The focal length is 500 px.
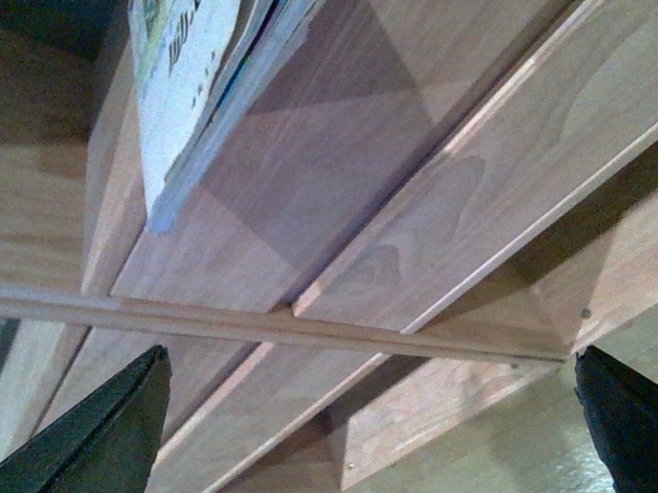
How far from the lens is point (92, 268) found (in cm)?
33.0

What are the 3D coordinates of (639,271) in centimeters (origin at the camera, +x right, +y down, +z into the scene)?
(45.7, 3.6, 73.0)

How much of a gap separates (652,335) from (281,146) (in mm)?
669

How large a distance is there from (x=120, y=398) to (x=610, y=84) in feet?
1.144

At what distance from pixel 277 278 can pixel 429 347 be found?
0.910 feet

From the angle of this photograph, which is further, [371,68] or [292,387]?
[292,387]

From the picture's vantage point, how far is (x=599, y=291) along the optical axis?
775 millimetres

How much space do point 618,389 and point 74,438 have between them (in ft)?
0.291

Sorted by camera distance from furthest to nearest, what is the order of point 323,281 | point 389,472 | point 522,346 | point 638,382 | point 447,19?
point 389,472
point 522,346
point 323,281
point 447,19
point 638,382

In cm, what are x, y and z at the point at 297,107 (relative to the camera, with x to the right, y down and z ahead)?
(-1.7, -7.4, 26.8)

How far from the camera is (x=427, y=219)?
0.383 m

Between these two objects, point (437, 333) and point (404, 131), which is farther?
point (437, 333)

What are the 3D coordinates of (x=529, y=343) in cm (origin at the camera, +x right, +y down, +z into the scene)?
(29.2, 14.3, 72.7)

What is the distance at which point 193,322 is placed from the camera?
401 mm

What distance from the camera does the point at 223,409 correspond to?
0.562 metres

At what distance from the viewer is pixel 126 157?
1.005 ft

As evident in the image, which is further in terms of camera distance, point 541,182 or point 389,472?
point 389,472

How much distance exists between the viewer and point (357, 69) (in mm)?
261

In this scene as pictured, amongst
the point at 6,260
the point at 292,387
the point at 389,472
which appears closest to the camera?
the point at 6,260

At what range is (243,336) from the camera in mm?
438

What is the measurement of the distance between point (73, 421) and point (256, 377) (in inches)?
18.03

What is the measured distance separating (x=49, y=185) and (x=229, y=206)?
0.587ft

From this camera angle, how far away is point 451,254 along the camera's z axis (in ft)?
1.428
